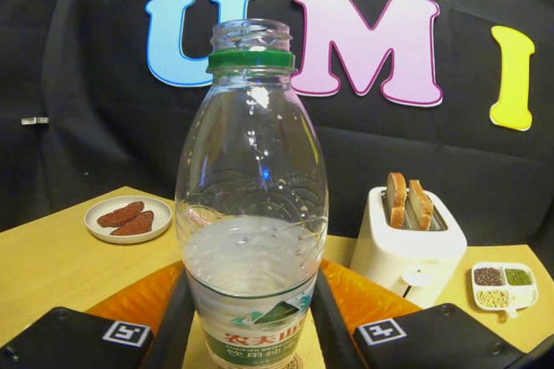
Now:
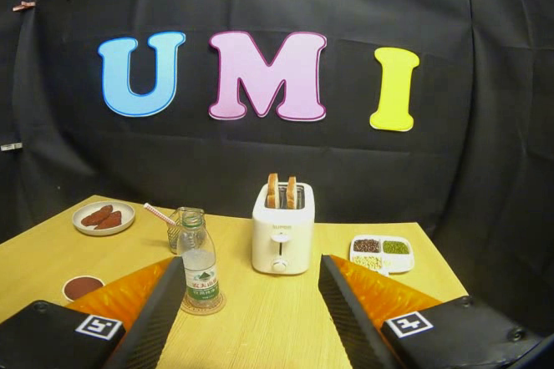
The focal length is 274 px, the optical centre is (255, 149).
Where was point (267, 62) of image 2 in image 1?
[369, 24]
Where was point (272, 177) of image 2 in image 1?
[398, 180]
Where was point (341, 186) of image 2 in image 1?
[452, 197]
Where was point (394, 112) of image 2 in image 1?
[515, 105]
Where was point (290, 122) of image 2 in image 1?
[398, 106]
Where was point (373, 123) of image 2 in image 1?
[493, 118]
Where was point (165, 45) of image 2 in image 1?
out of view
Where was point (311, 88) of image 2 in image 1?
[425, 63]
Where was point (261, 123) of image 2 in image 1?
[359, 105]
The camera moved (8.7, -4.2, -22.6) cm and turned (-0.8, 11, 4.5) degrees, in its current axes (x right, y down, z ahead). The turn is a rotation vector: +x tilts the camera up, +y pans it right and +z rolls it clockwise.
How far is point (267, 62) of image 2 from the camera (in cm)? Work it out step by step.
Match in image 1: (369, 24)
Lens distortion: too large to triangulate
Depth ≈ 75.5 cm
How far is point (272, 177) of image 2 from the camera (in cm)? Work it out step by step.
Match in image 1: (398, 180)
Lens distortion: too large to triangulate
Depth ≈ 58.4 cm
